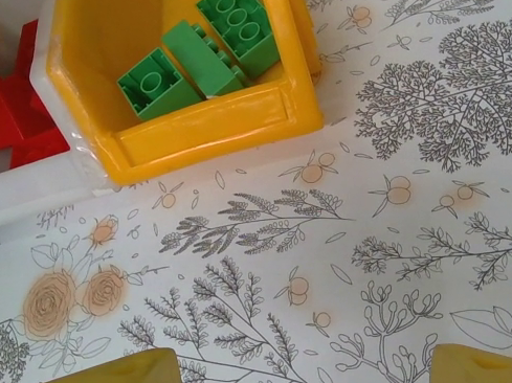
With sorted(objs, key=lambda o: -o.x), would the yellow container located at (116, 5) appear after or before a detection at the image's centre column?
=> After
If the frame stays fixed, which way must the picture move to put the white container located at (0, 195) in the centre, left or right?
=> Right
